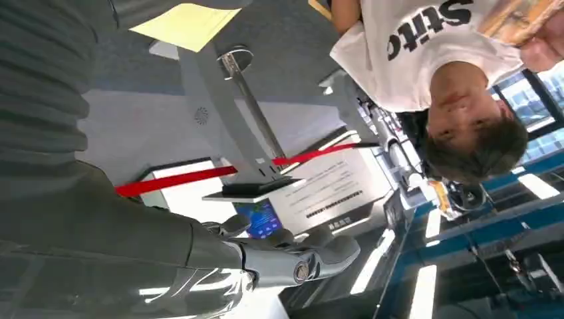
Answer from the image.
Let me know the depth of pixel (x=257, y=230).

approx. 891.2 cm

